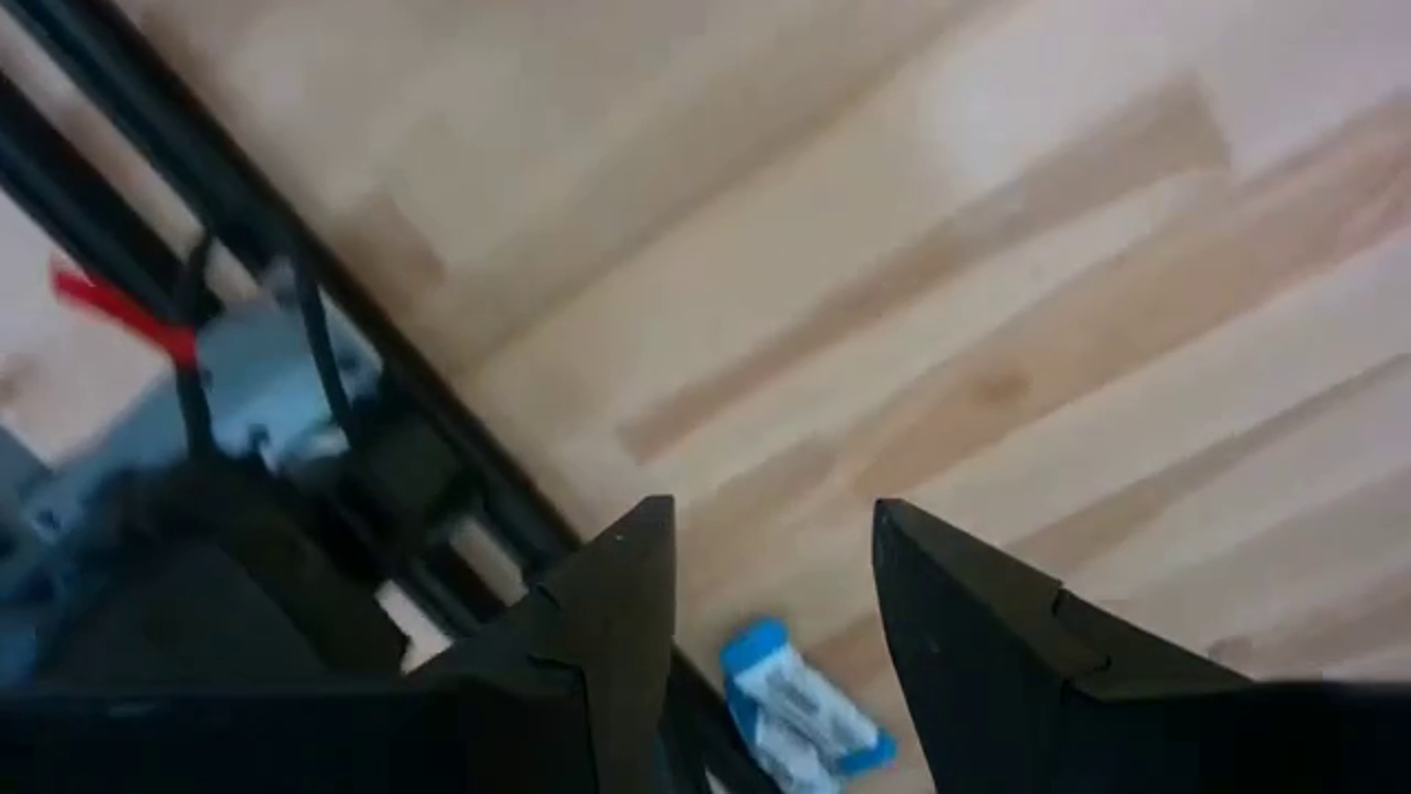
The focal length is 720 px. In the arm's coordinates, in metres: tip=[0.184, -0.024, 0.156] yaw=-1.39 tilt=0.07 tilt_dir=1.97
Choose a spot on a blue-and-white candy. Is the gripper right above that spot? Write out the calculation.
Blue-and-white candy: pixel (796, 706)
Spot straight below the gripper: (771, 295)
Error right in the image ≈ 0.015 m
Error up in the image ≈ -0.185 m
Image right, in the arm's axes = (cos(yaw), sin(yaw)) = (cos(-1.39), sin(-1.39)) = (0.180, -0.984)
Image up, in the arm's axes = (-sin(yaw), cos(yaw)) = (0.984, 0.180)
Move = error right × image right + error up × image up = 0.015 × (0.180, -0.984) + (-0.185) × (0.984, 0.180) = (-0.179, -0.048) m
New position = tip + move = (0.184, -0.024) + (-0.179, -0.048) = (0.005, -0.072) m
Distance to move = √((-0.179)² + (-0.048)²) = 0.185 m
Lined up (within 0.02 m)? 0.185 ≥ 0.02, so no
